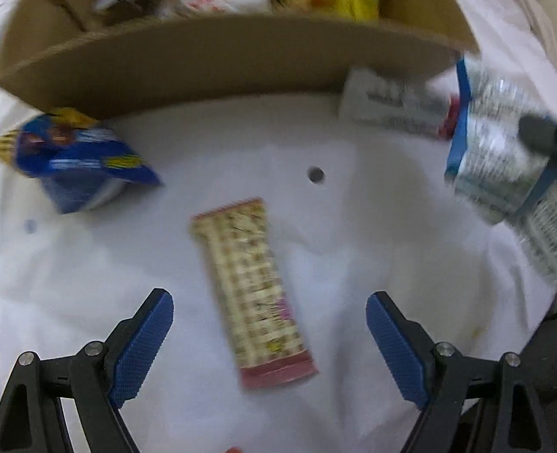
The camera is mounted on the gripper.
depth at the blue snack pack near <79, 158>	9.5 centimeters
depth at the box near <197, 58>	10.6 centimeters
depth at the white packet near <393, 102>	15.3 centimeters
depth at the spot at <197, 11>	12.0 centimeters
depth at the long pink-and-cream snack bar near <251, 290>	13.3 centimeters
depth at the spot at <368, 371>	13.3 centimeters
